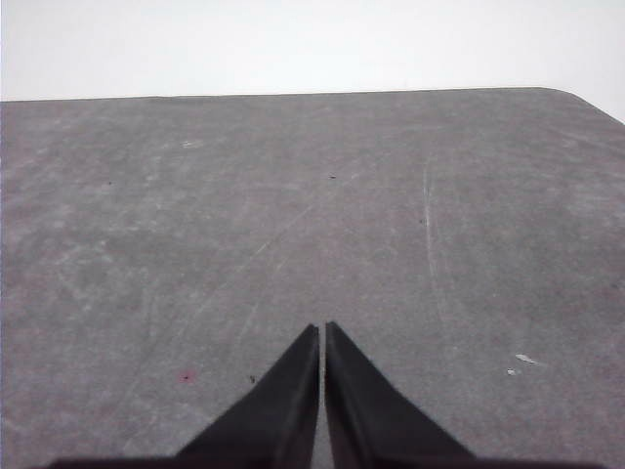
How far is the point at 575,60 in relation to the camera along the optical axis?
0.669 metres

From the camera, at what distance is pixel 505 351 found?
0.262 m

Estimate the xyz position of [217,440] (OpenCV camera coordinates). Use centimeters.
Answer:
(-1.7, 3.3, 7.1)

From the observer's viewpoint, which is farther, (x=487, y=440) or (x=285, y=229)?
(x=285, y=229)

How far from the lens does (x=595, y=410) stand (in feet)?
0.748

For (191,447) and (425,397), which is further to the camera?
(425,397)

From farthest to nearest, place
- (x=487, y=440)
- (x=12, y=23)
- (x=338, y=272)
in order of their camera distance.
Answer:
(x=12, y=23) > (x=338, y=272) > (x=487, y=440)

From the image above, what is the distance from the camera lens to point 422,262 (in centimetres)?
33.2

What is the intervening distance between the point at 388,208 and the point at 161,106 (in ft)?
1.374

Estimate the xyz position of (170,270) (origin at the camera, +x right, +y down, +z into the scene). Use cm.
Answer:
(-11.2, 2.7, 32.9)

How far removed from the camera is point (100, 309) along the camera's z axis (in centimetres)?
29.5

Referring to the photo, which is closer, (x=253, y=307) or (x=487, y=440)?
(x=487, y=440)

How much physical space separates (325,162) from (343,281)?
0.199m

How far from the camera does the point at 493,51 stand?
0.662 metres

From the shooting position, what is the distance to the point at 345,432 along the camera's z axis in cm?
8.4

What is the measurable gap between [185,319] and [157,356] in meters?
0.032

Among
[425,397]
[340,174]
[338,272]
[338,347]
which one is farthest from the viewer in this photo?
[340,174]

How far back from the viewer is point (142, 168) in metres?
0.474

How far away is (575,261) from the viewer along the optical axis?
331 mm

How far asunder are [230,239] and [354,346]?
0.870ft

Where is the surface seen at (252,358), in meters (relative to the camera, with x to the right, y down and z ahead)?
(-0.040, 0.073, 0.259)

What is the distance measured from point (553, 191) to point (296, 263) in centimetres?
26.1

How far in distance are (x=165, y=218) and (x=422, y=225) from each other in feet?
0.734
